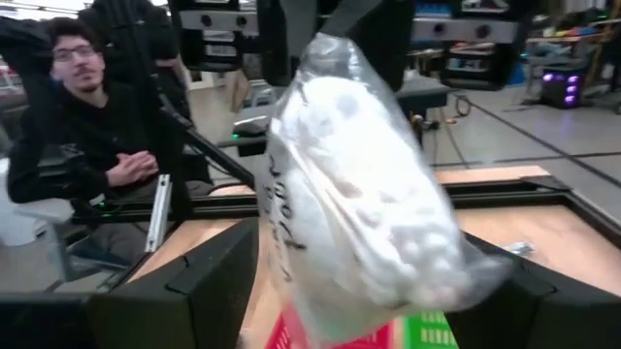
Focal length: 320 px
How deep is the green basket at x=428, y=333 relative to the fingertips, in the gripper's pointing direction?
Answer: Approx. 150 mm.
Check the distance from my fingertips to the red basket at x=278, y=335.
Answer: Something like 243 mm.
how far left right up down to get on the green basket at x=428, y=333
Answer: Roughly 111 mm right and 213 mm down.
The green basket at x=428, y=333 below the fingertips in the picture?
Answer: Yes.
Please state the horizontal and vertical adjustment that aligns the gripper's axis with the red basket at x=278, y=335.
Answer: Go 42 mm left and 198 mm down.
